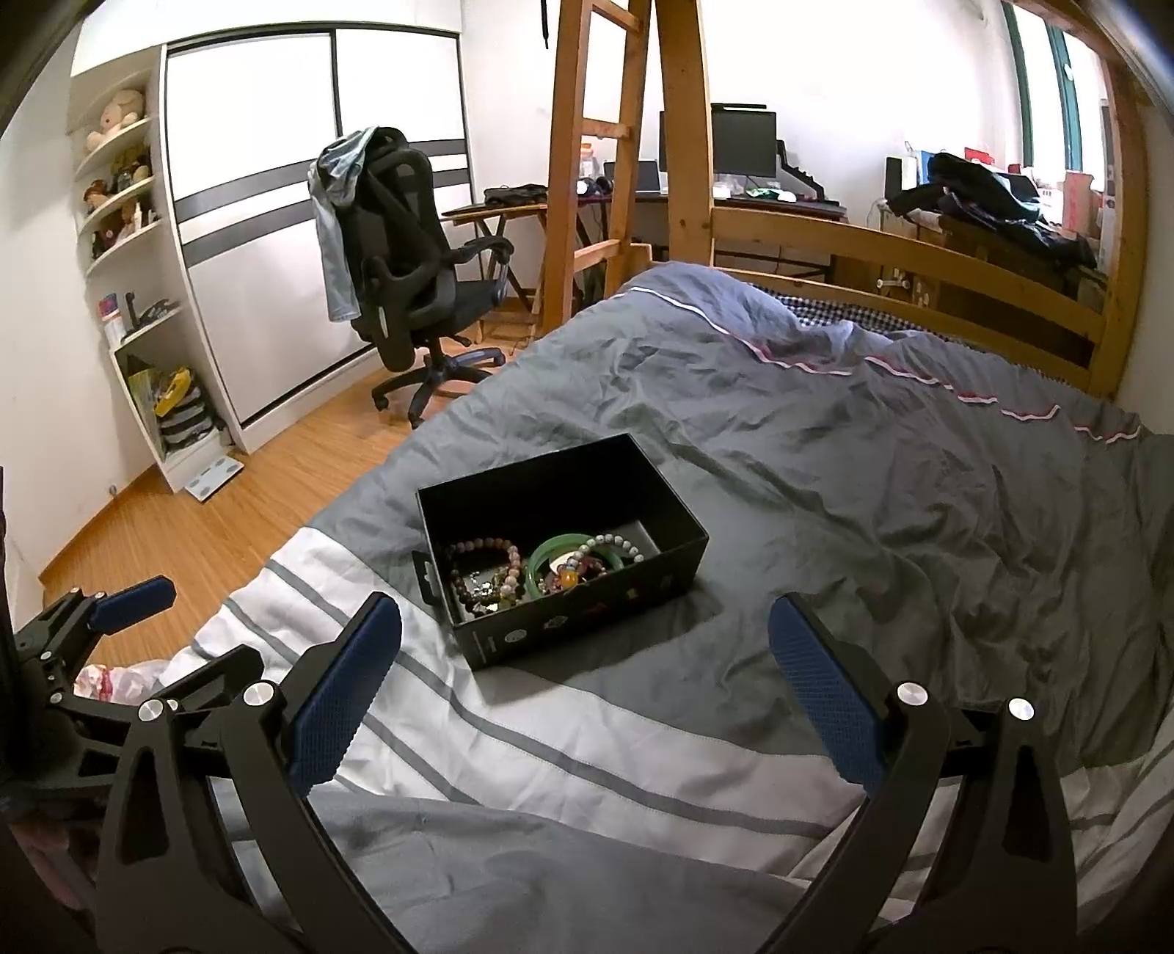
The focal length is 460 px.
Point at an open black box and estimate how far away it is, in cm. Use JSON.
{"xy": [587, 624], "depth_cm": 29.3}
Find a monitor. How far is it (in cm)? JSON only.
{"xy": [742, 139], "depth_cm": 144.6}
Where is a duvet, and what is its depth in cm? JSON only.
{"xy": [880, 478], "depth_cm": 36.8}
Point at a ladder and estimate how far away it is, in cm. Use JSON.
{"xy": [624, 147], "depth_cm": 78.0}
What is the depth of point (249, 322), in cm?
144.6
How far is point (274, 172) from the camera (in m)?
1.282
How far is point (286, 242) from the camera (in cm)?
147.5
